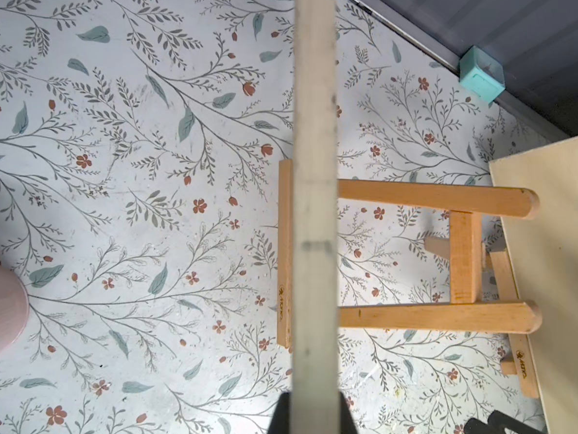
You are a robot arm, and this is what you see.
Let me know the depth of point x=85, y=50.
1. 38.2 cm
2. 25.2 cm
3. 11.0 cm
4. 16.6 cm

1.

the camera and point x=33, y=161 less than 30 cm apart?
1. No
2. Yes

1.

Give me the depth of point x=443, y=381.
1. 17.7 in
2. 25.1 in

1.

